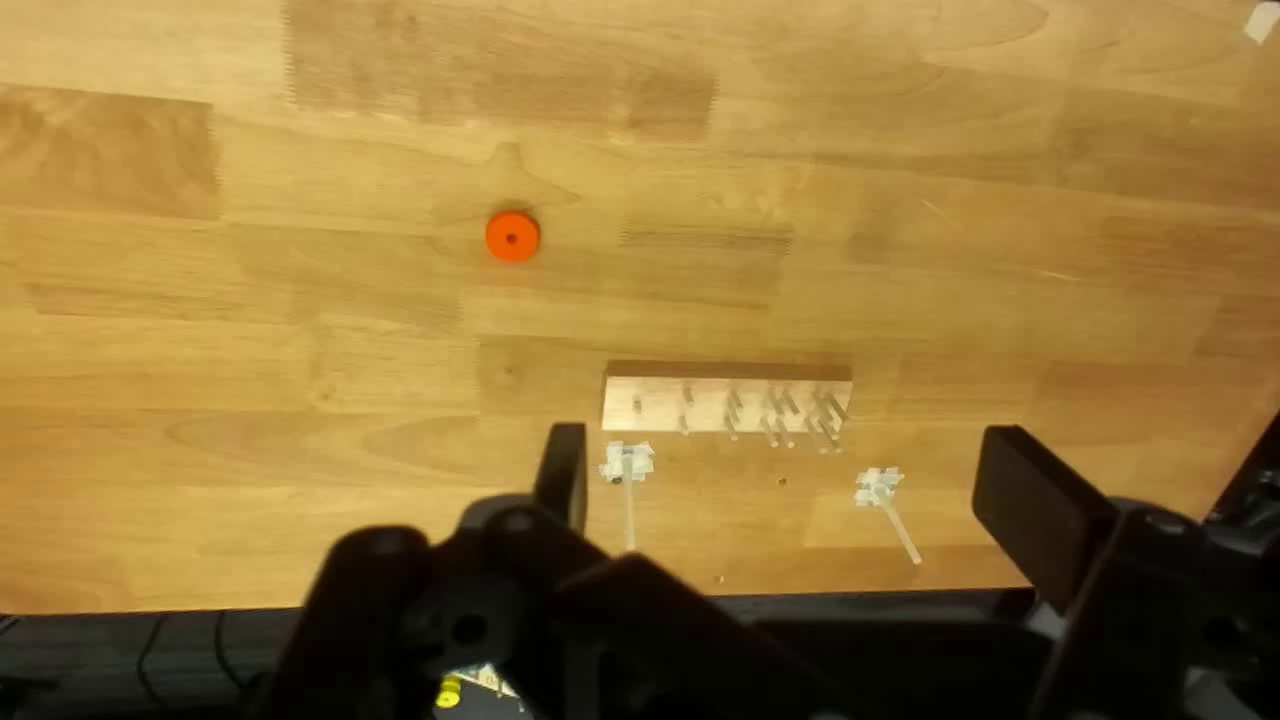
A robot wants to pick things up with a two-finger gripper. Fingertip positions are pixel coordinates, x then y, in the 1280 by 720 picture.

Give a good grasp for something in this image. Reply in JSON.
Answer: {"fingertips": [[736, 436], [752, 353]]}

